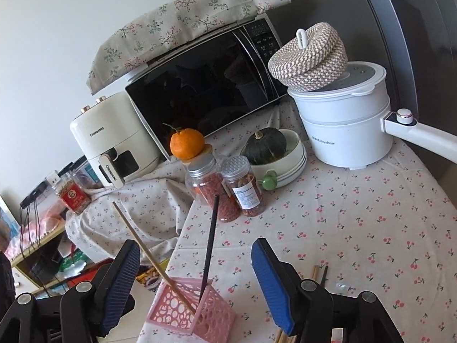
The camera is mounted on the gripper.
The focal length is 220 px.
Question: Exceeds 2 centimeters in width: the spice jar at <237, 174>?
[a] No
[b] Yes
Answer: b

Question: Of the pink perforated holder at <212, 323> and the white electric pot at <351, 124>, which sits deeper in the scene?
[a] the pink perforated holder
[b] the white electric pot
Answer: b

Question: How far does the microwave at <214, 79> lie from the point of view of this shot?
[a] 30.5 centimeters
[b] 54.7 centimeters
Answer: b

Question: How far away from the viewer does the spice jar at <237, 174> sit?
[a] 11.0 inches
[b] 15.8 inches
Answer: b

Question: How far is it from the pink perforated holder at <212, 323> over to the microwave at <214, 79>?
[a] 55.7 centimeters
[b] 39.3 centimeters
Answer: a

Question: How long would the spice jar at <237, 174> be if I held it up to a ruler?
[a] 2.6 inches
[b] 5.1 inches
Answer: b

